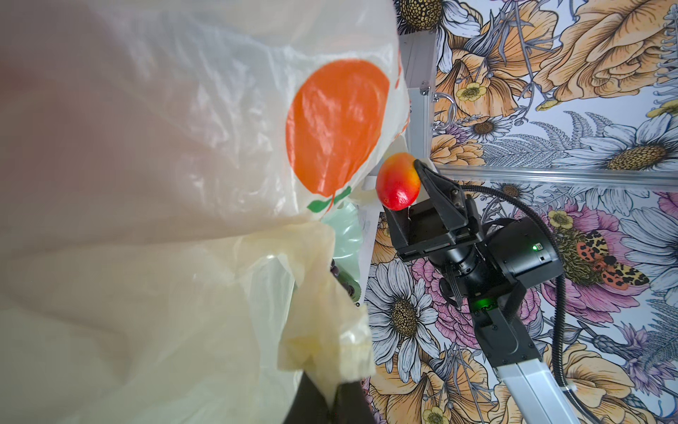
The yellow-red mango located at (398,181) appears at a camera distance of 10.3 inches.
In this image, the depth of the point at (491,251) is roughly 12.0 inches.
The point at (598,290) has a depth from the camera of 26.0 inches.
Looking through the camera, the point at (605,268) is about 26.5 inches away.
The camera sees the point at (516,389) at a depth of 11.8 inches.
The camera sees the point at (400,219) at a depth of 11.5 inches.
